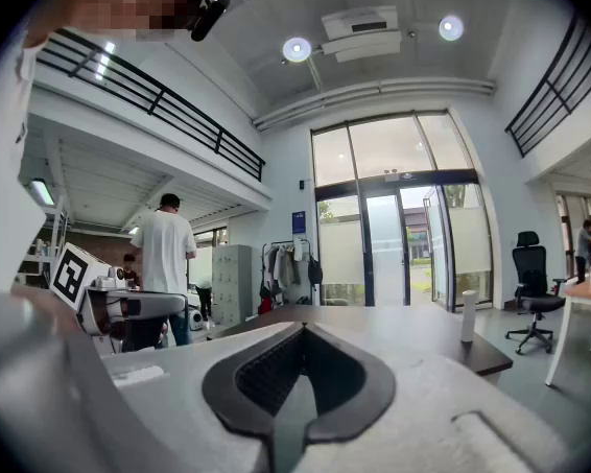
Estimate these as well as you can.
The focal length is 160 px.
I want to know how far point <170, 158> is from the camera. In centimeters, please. That's 154.1 centimeters.
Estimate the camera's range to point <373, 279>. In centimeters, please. It's about 259.5 centimeters away.
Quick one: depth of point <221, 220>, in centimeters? About 406.7 centimeters.
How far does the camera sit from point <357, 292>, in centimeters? Approximately 270.8 centimeters.
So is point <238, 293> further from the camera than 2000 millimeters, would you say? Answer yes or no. yes
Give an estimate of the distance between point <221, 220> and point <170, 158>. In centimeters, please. Roughly 262.3 centimeters.
